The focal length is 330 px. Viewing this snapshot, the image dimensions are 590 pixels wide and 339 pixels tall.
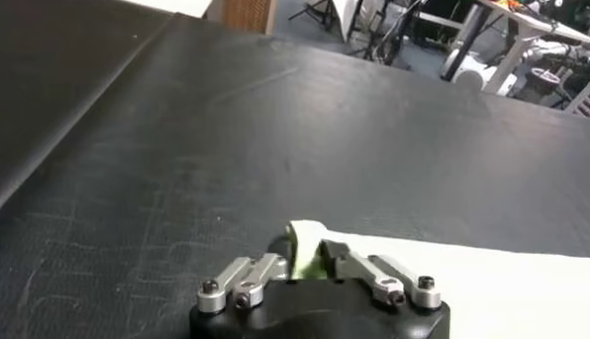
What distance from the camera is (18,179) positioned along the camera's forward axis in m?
0.216

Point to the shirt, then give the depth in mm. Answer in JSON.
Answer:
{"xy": [493, 285], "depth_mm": 244}

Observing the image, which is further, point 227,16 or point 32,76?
point 227,16

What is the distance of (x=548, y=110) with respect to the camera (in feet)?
1.944

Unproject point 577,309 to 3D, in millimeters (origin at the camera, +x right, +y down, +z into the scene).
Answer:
(216, 107, 245)

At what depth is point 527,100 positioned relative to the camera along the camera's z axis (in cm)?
293.3

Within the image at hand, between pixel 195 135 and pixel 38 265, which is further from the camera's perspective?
pixel 195 135

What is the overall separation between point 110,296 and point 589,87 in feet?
6.066

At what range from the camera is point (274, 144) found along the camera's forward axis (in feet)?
1.036

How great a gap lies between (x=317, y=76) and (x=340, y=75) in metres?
0.041

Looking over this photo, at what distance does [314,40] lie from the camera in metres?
2.906

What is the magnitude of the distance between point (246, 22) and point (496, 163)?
0.839m

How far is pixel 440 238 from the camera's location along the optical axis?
0.277m

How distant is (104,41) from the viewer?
0.383 metres

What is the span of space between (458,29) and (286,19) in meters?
1.986

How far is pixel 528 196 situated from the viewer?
364mm

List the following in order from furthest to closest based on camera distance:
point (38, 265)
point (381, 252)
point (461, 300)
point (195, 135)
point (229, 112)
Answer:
point (229, 112)
point (195, 135)
point (381, 252)
point (461, 300)
point (38, 265)

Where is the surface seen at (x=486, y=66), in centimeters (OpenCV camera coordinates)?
(155.2, -83.3, 261.8)
